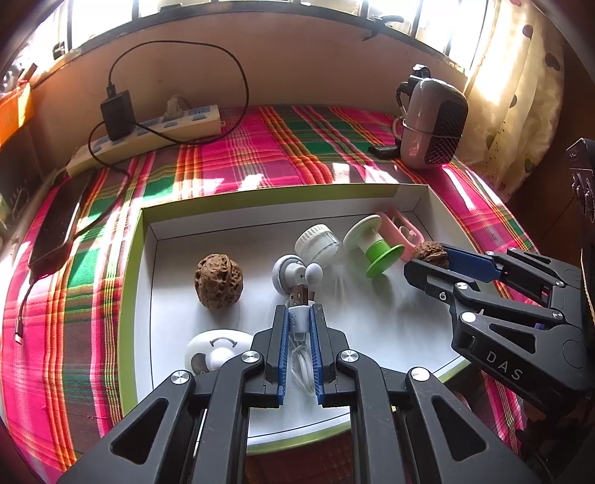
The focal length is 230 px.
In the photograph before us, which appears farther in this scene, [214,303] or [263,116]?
[263,116]

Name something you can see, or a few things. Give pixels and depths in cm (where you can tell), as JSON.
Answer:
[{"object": "white USB cable", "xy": [298, 320]}, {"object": "white tray", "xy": [405, 197], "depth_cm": 19.0}]

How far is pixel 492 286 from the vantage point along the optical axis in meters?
0.128

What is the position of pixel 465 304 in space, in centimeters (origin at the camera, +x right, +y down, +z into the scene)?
(8.6, 2.7, 9.3)

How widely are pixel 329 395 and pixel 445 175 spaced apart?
1.164 ft

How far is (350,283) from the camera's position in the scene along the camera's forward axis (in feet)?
0.504

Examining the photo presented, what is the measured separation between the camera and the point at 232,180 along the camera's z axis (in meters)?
0.208

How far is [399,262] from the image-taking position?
0.555 ft

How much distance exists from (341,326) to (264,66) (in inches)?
16.50

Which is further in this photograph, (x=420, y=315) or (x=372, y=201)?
(x=372, y=201)

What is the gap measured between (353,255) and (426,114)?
0.201m

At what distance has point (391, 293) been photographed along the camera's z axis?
0.500ft

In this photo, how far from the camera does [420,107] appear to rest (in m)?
0.202

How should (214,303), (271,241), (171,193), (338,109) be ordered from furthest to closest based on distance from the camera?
(338,109)
(171,193)
(271,241)
(214,303)

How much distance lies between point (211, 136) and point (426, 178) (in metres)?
0.299

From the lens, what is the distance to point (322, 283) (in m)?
0.152

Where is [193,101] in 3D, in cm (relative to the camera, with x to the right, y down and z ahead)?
(-18.3, -26.5, 30.9)

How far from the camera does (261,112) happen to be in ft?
1.103
